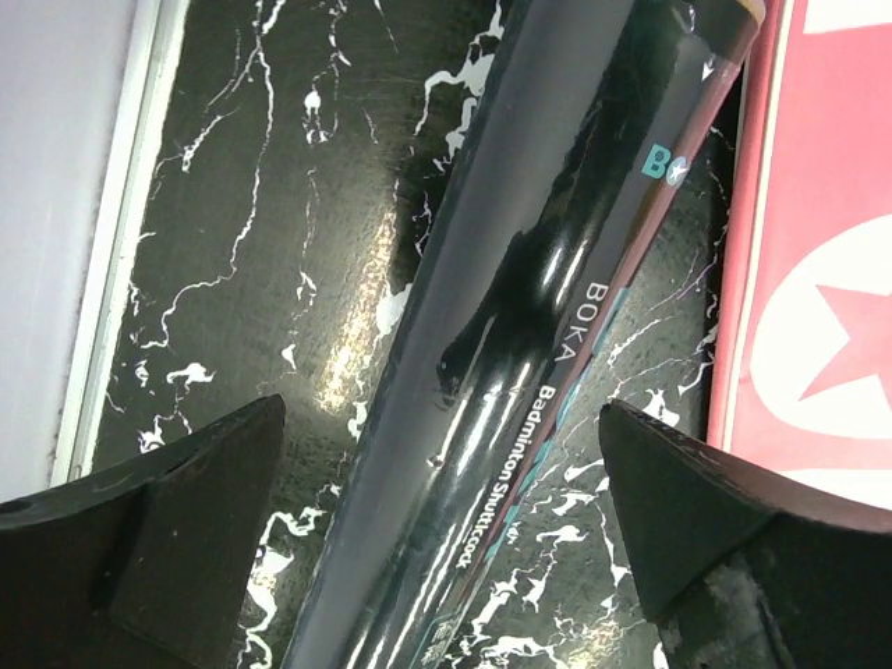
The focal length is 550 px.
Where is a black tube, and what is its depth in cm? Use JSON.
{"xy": [605, 94], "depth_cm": 13.7}
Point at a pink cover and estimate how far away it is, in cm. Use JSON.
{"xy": [800, 407], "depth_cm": 21.5}
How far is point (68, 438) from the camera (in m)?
0.278
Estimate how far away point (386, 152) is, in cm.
20.8
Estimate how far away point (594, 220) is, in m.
0.147
